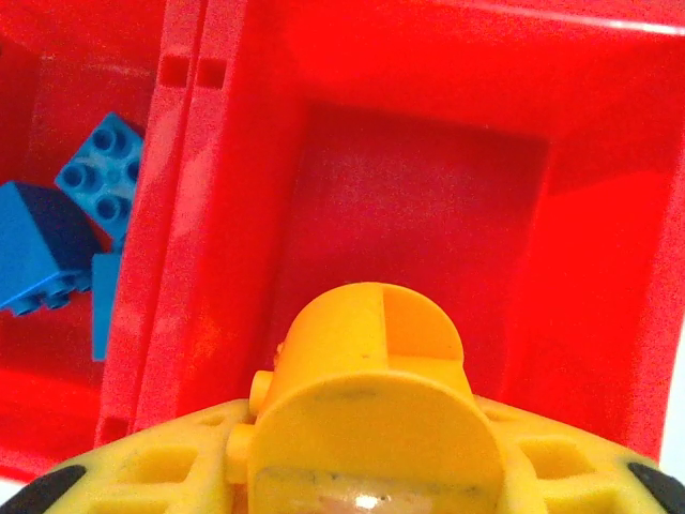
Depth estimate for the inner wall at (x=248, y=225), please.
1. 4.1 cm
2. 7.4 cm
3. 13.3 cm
3
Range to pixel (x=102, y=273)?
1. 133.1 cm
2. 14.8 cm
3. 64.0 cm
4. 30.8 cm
2
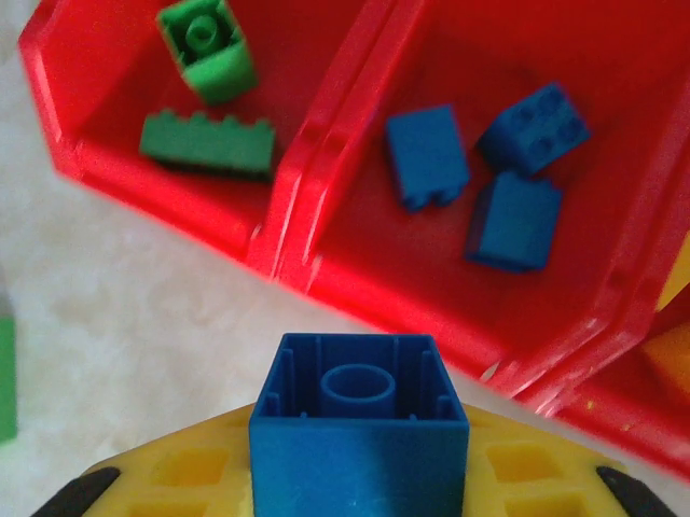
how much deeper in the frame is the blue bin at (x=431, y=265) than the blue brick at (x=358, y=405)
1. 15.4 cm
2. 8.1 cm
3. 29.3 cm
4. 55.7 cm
1
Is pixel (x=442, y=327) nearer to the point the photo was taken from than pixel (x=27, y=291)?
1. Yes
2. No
1
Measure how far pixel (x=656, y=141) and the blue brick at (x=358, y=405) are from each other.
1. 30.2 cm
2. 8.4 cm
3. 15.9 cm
3
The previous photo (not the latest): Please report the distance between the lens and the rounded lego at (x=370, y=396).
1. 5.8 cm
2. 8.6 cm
1
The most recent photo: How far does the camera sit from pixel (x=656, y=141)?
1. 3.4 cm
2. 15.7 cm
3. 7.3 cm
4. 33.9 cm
2
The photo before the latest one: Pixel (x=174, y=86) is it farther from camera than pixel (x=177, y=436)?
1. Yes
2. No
1
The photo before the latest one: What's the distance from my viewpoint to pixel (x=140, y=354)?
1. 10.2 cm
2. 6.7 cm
1
